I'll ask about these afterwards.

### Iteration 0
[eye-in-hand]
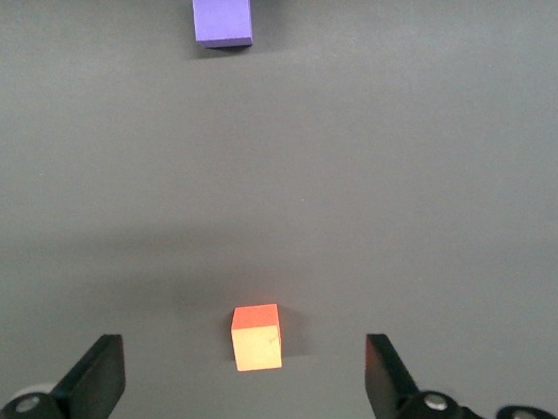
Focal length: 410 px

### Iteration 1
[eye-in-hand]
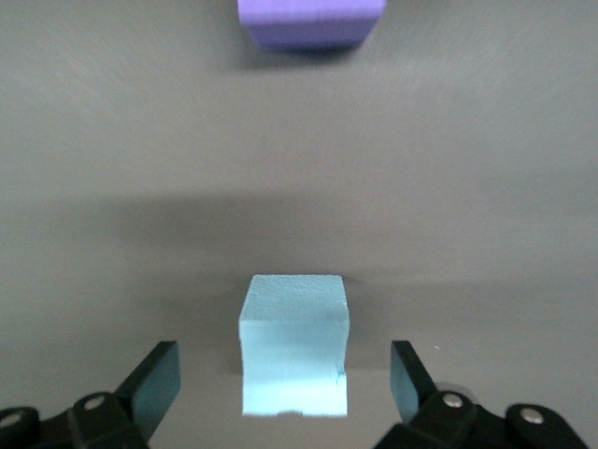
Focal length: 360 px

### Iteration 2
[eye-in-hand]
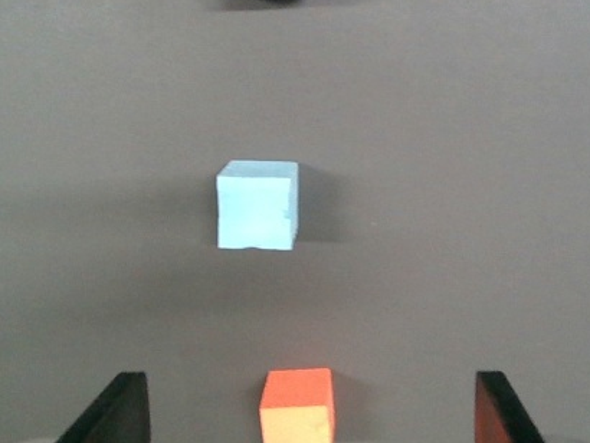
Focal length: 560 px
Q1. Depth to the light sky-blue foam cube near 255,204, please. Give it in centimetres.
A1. 44.2 cm

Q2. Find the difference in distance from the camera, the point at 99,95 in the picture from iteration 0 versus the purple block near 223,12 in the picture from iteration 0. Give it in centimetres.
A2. 7.3 cm

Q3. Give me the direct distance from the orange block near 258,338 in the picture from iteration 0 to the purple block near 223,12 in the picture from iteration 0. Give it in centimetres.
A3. 39.3 cm

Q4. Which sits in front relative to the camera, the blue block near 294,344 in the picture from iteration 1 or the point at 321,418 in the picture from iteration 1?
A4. The blue block near 294,344 in the picture from iteration 1

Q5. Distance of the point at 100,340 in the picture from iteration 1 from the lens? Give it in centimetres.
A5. 25.4 cm

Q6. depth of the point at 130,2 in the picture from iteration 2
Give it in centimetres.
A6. 46.6 cm

